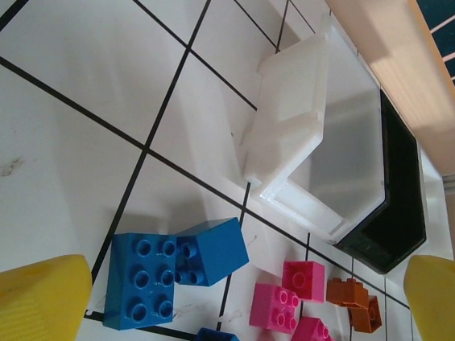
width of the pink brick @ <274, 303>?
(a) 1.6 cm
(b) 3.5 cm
b
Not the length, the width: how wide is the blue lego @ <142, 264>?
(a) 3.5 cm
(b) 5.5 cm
a
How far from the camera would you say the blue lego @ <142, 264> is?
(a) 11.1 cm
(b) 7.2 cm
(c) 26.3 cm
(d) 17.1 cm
d
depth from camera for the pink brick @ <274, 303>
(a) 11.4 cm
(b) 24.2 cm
b
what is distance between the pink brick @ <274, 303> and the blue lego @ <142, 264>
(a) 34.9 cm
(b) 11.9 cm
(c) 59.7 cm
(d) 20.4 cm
b
